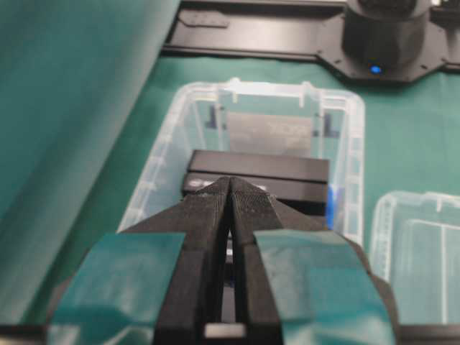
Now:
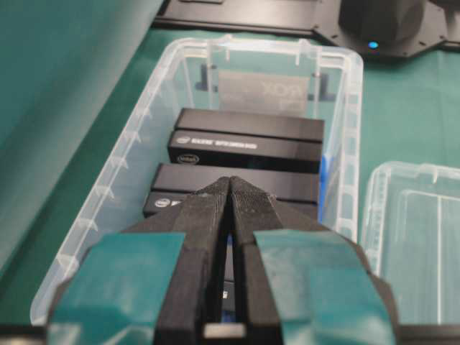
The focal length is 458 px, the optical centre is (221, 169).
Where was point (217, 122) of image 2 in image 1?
[227, 164]
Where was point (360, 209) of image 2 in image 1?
[366, 239]
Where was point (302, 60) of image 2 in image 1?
[306, 101]
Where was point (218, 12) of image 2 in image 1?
[223, 37]
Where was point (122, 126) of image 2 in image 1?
[135, 159]
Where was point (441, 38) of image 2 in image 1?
[442, 61]
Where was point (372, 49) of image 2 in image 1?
[375, 74]
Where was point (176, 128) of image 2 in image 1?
[188, 170]
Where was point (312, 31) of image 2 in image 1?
[316, 57]
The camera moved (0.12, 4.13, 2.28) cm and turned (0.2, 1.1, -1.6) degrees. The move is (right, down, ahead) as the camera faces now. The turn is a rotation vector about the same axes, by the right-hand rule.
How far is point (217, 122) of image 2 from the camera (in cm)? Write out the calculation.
In image 1: (227, 164)
Lens distortion: small
Corrected for the turn = (227, 164) rotated by (-0.2, -1.1, 1.6) degrees = (218, 166)
Parallax in y = 166 - 122 = 44 px
Pixels from centre = 166 - 169 = -3 px
Depth = (focal length × move down - pixels from centre × move ahead) / parallax = (458 × 4.13 - (-3) × 2.28) / 44 = (1891.54 - (-6.84)) / 44 = 1898.38 / 44 = 43.1 cm
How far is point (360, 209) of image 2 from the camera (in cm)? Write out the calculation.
In image 1: (366, 239)
Lens distortion: small
Corrected for the turn = (366, 239) rotated by (-0.2, -1.1, 1.6) degrees = (354, 244)
Parallax in y = 244 - 209 = 35 px
Pixels from centre = 244 - 169 = 75 px
Depth = (focal length × move down - pixels from centre × move ahead) / parallax = (458 × 4.13 - 75 × 2.28) / 35 = (1891.54 - 171) / 35 = 1720.54 / 35 = 49.2 cm
